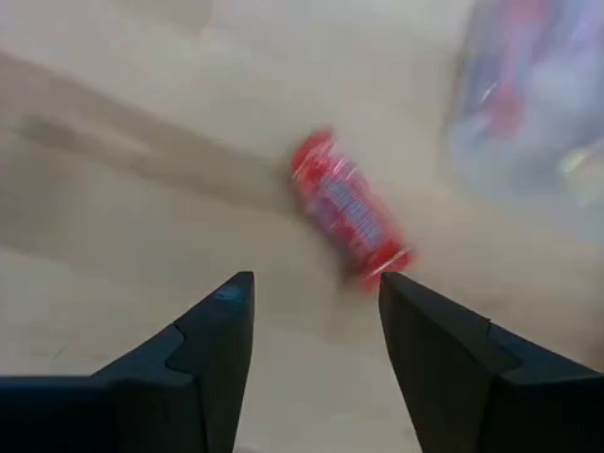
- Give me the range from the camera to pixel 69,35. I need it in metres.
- Looking through the camera, pixel 69,35 is about 0.135 metres away.
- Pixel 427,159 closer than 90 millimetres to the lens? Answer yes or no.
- No
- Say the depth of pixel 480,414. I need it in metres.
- Seen from the camera, pixel 480,414 lies at a depth of 0.065 metres.
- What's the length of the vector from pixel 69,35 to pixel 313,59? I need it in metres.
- The real-world distance between pixel 69,35 and pixel 313,59 is approximately 0.087 metres.
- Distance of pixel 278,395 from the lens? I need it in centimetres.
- Relative to the camera, pixel 278,395 sits at a depth of 15.2 centimetres.
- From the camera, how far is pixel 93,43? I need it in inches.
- Looking through the camera, pixel 93,43 is about 5.4 inches away.
